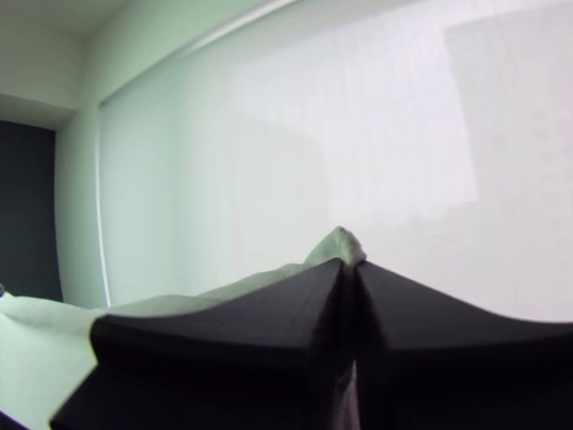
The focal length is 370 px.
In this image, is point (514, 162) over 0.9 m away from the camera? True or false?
False
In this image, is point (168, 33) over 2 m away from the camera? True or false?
False
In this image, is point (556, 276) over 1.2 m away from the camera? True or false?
False
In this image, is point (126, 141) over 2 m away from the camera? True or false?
False
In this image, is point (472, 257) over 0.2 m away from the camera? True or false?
True
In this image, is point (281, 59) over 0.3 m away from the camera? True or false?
True
